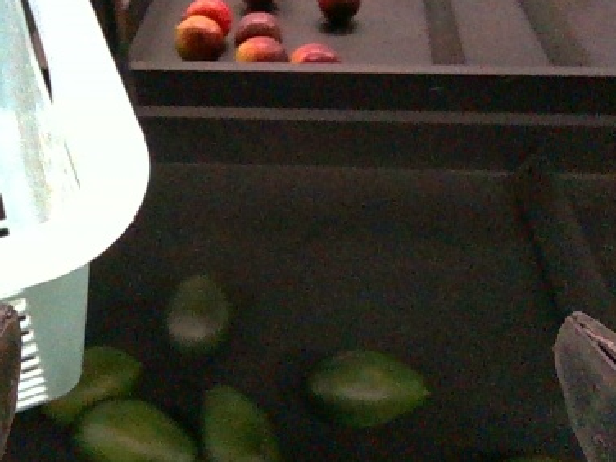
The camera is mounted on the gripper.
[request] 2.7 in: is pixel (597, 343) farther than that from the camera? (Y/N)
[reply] Y
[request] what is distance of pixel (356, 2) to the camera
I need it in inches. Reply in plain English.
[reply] Pixel (356, 2) sits about 42.9 in away.
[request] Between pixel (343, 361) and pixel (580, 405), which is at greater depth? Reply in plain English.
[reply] Looks like pixel (343, 361).
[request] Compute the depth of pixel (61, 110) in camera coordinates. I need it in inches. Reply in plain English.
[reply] Around 7.4 in.
